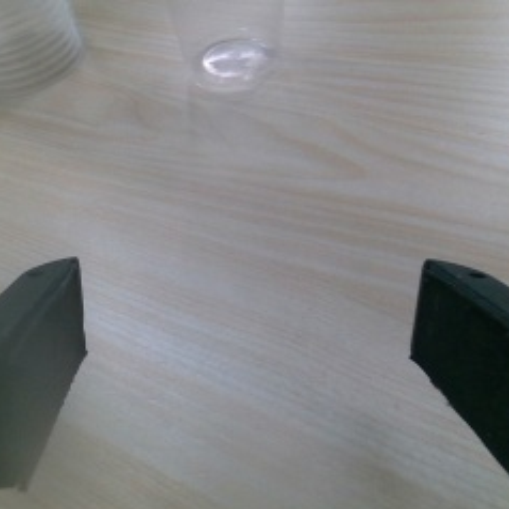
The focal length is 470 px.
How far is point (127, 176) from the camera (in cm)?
20.4
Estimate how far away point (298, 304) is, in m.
0.157
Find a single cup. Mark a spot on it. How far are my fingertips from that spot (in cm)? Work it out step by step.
Where the fingertips would meet: pixel (243, 283), depth ≈ 11.2 cm
Single cup: pixel (227, 37), depth ≈ 22.4 cm
Ahead = object depth - fingertip depth = 22.4 - 11.2 = 11.2 cm
Right of the fingertips ≈ 0.1 cm
Down from the fingertips ≈ -11.2 cm
Distance = sqrt(ahead^2 + right^2 + down^2) = sqrt(11.2^2 + 0.1^2 + (-11.2)^2) = 15.8 cm
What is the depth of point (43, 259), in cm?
18.5
